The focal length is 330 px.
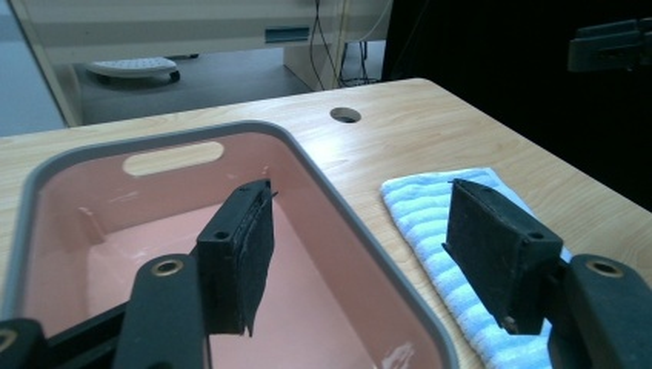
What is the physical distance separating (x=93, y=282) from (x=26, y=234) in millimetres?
84

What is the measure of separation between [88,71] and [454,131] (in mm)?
1952

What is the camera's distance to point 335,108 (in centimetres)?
54.1

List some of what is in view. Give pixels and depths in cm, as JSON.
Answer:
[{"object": "towel", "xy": [429, 208], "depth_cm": 35.7}]

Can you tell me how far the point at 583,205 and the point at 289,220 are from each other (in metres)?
0.373

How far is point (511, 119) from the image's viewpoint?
1191mm

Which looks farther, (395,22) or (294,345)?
(395,22)

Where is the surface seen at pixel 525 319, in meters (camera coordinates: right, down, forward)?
(0.044, 0.030, 0.073)

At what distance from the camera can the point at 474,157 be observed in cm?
47.6

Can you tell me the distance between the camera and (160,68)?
5.532 feet

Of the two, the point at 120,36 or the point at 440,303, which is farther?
the point at 120,36

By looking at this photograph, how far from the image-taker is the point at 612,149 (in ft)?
3.051

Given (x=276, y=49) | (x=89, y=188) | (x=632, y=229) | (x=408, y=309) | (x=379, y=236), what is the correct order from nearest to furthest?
(x=408, y=309) < (x=89, y=188) < (x=379, y=236) < (x=632, y=229) < (x=276, y=49)

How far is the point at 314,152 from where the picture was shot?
440mm

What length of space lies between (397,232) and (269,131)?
0.165 metres

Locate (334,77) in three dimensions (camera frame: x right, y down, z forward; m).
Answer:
(0.041, -0.542, 1.687)

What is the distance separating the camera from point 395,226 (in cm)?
35.5

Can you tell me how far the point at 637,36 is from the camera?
0.792 feet
